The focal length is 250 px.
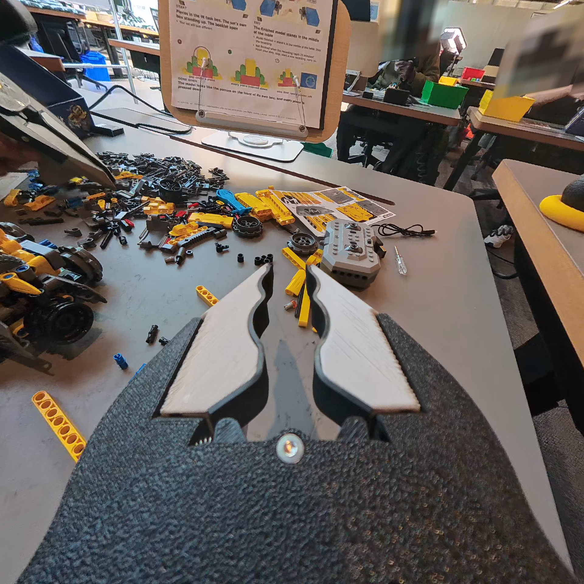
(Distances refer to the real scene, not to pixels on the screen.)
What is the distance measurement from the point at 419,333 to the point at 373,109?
1669mm

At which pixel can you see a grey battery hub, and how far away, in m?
(350, 252), 0.263 m

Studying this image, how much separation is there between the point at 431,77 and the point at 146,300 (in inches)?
101.01

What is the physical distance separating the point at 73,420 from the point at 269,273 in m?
0.16

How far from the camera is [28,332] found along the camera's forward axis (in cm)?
16.5

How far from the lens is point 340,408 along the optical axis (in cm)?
6.9

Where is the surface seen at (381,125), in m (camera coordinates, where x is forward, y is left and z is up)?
(1.446, -0.531, 0.981)

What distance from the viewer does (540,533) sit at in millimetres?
44

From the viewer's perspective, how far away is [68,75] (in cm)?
336.1

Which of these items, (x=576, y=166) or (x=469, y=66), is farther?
(x=469, y=66)

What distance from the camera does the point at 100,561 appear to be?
3.8cm

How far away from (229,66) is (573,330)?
617 millimetres

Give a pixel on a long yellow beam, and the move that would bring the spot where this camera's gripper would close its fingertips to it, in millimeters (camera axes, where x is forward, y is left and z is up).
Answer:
[58, 420], offset (0, 145, -94)

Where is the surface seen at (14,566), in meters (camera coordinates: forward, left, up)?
(0.114, 0.129, -0.128)

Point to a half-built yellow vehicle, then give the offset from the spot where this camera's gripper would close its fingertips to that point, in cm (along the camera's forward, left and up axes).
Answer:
(41, 284), offset (1.5, 17.2, -0.9)

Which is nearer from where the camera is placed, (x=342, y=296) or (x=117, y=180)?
(x=342, y=296)

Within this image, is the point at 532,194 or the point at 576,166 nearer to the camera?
the point at 532,194

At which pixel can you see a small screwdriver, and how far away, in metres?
[400, 260], 0.319 metres

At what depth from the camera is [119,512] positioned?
4.3 centimetres

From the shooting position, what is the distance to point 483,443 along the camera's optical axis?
0.185ft

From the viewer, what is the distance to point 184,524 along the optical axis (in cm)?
4.1
